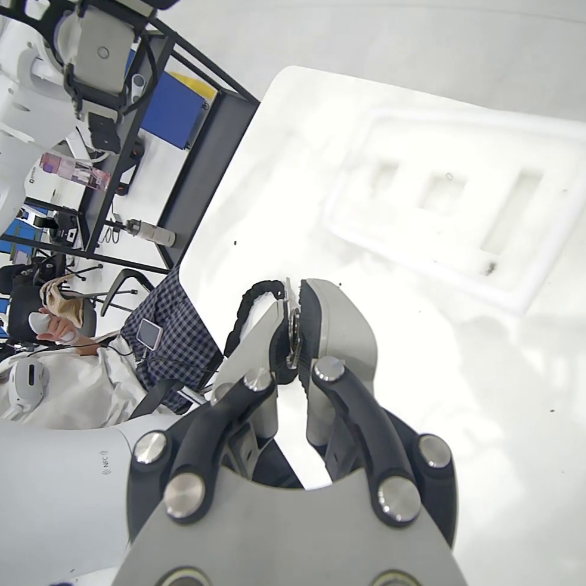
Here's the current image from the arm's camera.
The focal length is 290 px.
For the tray, the width is 21.0 centimeters.
In the comparison between the key and the tray, the closer to the camera is the key.
